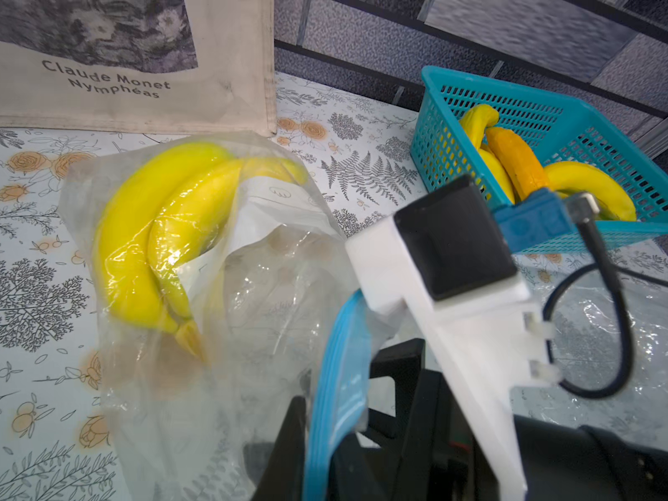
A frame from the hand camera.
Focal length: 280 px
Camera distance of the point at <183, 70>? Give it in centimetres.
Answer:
~27.1 cm
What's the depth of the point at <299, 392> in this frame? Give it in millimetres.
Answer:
~185 mm
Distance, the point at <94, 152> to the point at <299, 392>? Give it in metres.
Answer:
~0.316 m
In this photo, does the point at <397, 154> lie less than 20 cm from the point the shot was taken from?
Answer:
no
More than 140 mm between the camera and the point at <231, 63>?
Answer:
yes
